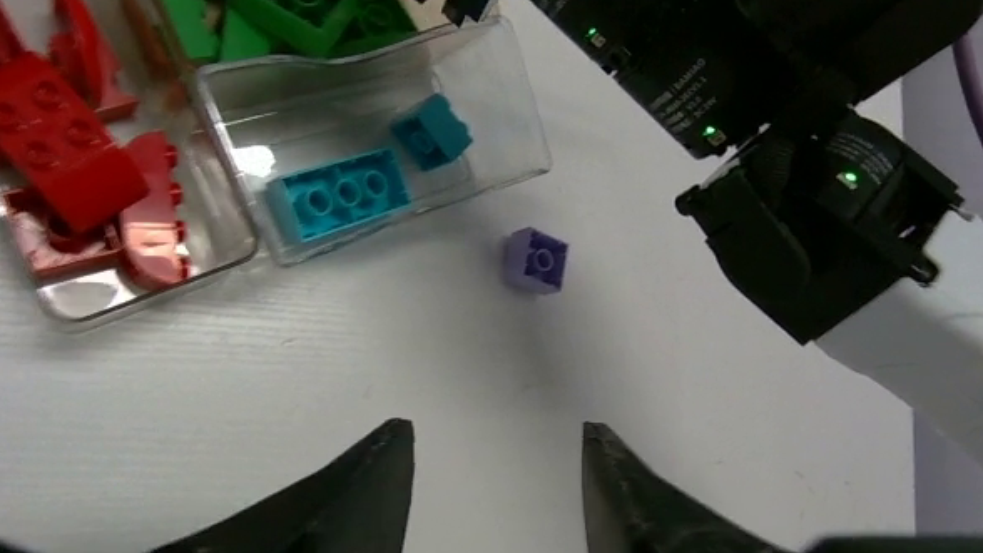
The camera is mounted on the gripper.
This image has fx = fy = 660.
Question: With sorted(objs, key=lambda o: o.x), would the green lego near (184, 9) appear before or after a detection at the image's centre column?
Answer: before

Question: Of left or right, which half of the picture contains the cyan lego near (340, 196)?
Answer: left

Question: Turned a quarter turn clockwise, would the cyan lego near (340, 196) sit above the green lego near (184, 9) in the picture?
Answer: no

